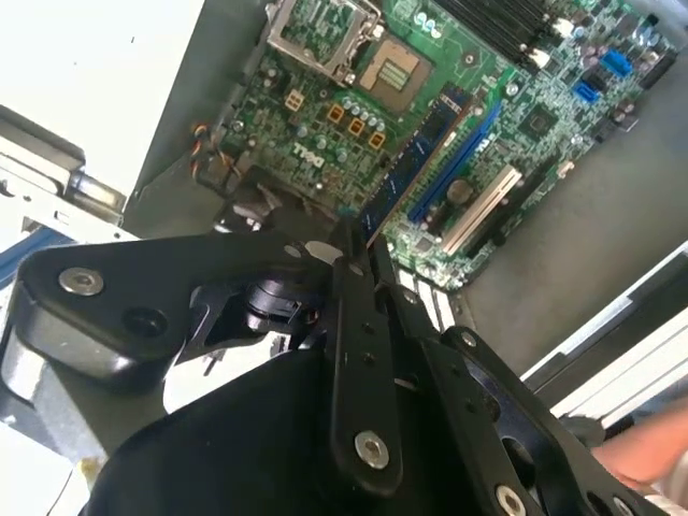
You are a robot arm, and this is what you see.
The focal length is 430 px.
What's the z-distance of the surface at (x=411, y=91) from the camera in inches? 12 inches
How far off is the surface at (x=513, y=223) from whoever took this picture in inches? 14 inches
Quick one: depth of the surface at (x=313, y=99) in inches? 12 inches
